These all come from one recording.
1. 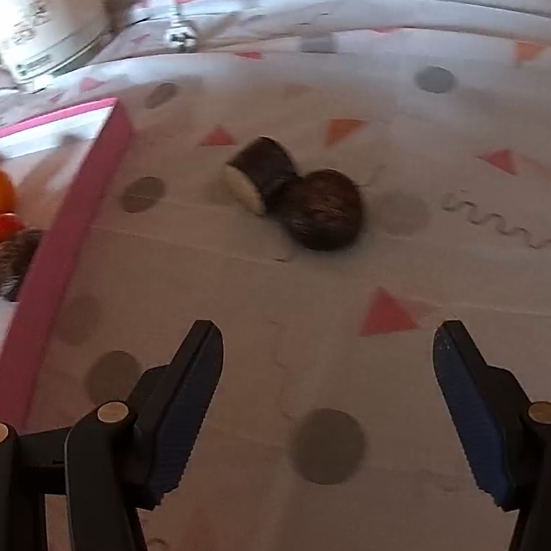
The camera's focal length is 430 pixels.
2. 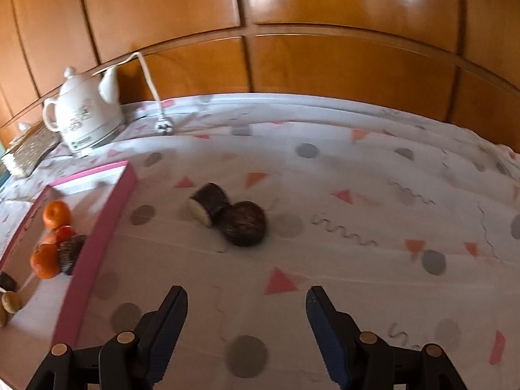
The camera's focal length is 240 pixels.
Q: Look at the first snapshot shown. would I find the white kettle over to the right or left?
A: Left.
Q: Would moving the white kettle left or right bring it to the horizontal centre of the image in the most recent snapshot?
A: Right.
